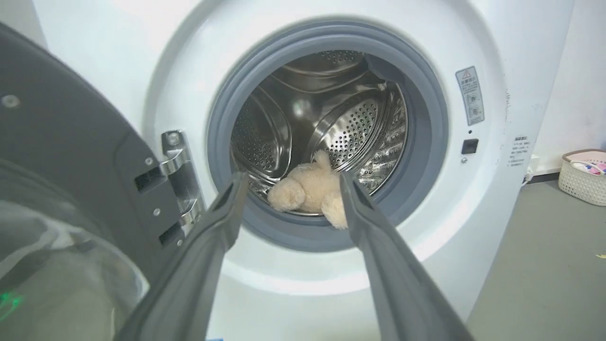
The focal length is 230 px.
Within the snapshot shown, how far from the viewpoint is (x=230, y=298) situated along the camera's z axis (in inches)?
15.37

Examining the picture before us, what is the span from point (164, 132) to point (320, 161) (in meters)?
0.285

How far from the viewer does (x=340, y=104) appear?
2.190 ft

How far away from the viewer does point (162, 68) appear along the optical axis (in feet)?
0.825

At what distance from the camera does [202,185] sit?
0.324m

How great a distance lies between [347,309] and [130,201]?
404 millimetres

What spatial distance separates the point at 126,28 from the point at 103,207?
179 millimetres

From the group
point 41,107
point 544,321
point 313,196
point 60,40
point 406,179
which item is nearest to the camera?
point 41,107

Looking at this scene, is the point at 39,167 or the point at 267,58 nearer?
the point at 39,167

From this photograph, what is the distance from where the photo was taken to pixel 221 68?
0.267 m

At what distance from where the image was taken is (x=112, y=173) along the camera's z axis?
0.207m

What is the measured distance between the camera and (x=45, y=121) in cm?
15.8

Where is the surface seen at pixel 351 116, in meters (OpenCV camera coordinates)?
(0.150, -0.141, 0.682)

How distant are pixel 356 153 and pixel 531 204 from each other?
83.0cm

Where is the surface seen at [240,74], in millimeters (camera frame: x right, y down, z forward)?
(-69, -105, 270)

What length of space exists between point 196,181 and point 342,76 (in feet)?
1.573

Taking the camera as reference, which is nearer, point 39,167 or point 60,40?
point 39,167

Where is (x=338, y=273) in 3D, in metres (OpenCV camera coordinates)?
(0.068, 0.196, 0.411)

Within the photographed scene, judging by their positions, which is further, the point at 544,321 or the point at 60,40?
the point at 544,321

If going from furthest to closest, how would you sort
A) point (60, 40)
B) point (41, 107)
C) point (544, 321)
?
1. point (544, 321)
2. point (60, 40)
3. point (41, 107)

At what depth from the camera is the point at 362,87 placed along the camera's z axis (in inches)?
25.92

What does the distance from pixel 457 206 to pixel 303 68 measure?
458mm

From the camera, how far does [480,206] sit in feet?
1.168
